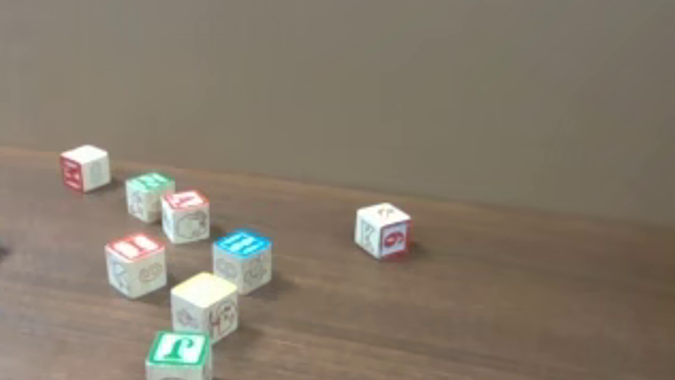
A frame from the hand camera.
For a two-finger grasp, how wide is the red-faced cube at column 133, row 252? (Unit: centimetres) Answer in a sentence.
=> Side to side, the width of the red-faced cube at column 133, row 252 is about 3.7 centimetres.
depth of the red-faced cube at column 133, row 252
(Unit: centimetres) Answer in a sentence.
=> The picture puts the red-faced cube at column 133, row 252 at a depth of 46.0 centimetres.
